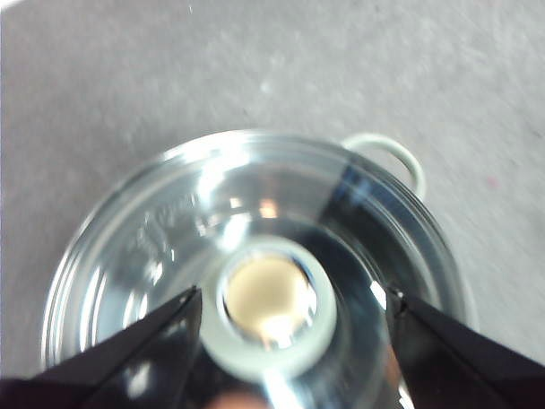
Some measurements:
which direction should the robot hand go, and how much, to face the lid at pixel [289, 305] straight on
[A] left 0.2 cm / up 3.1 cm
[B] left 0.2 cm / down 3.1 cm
[B] left 0.2 cm / down 3.1 cm
